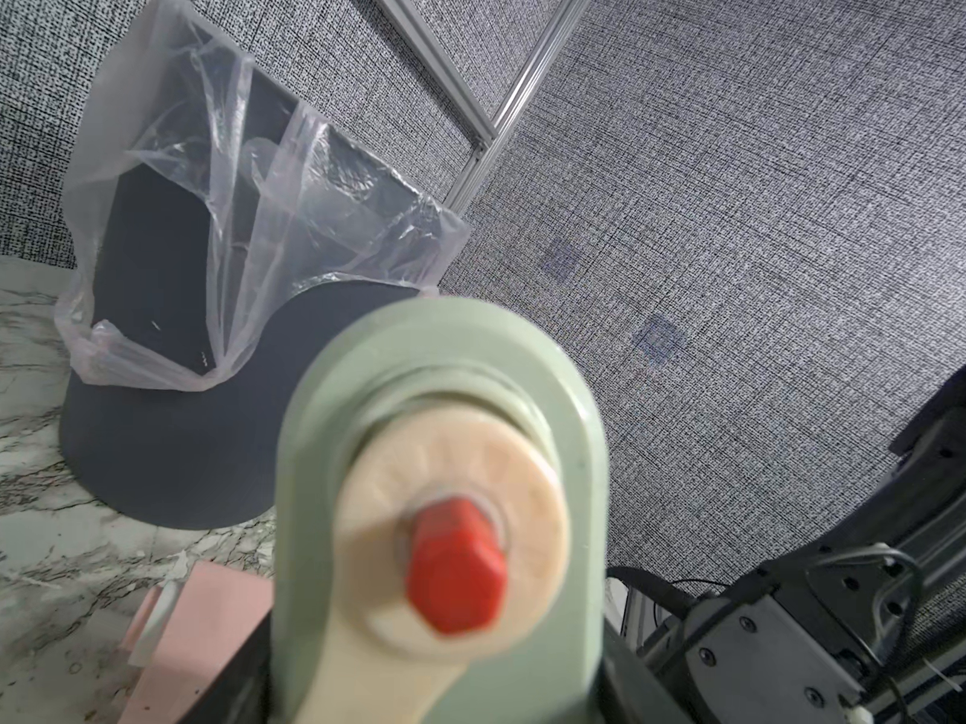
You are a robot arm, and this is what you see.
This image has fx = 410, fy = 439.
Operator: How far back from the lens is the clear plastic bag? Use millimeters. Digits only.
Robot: 199
